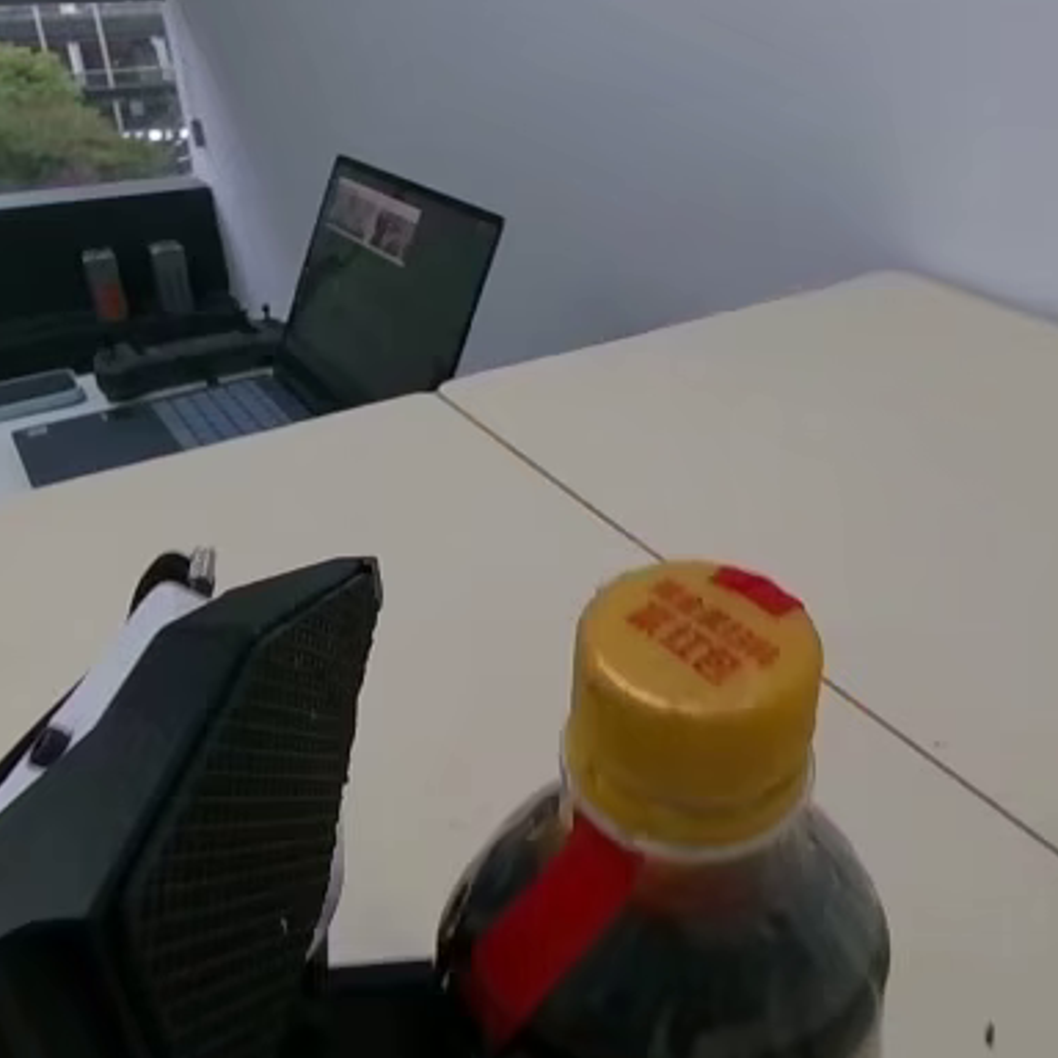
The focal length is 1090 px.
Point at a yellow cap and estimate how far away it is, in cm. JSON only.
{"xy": [687, 748], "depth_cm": 9.6}
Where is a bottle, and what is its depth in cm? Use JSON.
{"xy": [668, 954], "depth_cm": 11.3}
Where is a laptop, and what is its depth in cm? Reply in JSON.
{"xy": [400, 254], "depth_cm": 82.8}
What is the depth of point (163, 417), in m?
0.882
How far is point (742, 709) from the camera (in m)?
0.096
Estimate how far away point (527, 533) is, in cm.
47.4
